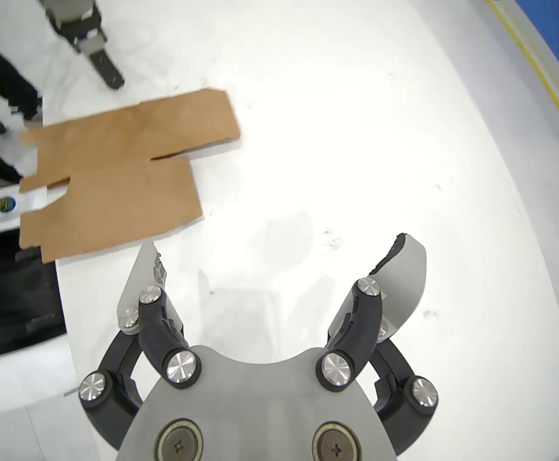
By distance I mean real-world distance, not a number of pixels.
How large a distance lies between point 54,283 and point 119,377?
76.4cm

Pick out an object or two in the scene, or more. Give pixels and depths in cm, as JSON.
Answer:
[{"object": "carton", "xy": [125, 170], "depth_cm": 22.0}]

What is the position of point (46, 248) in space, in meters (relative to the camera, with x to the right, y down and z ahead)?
(-0.207, 0.019, 0.202)

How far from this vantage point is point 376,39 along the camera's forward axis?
292 mm

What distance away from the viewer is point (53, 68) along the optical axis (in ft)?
0.817

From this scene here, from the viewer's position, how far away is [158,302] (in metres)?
0.085

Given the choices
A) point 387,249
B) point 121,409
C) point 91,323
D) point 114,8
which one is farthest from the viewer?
point 114,8

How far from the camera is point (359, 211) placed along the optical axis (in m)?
0.241

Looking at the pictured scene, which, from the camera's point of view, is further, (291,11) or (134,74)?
(291,11)

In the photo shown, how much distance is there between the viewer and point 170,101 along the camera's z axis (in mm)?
242

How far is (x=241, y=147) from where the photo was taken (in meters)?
0.244

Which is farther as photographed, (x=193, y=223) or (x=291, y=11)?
(x=291, y=11)

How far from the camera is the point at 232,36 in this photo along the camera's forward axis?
0.887 ft

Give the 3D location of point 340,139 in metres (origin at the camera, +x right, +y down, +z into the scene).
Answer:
(0.101, -0.113, 0.256)

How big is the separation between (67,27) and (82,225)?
0.198 m

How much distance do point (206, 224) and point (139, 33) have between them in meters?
0.280

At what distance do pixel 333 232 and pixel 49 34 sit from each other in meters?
0.464

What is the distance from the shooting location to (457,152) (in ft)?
0.881
